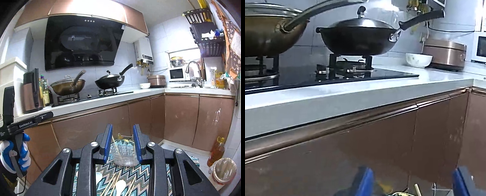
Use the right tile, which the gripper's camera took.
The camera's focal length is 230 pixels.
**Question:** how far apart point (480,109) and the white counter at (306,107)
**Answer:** Roughly 103.4 centimetres in a straight line.

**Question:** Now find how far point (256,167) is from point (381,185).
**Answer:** Estimated: 40.0 centimetres.

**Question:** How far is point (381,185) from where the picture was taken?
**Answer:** 62.1 centimetres from the camera.

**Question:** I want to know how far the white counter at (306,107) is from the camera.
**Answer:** Looks like 38.1 centimetres.

